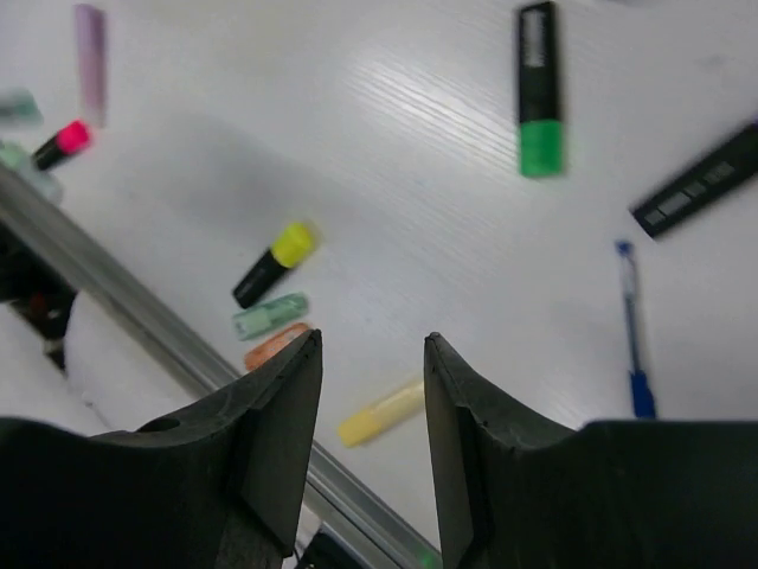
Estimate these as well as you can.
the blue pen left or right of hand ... right
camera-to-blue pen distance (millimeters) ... 294
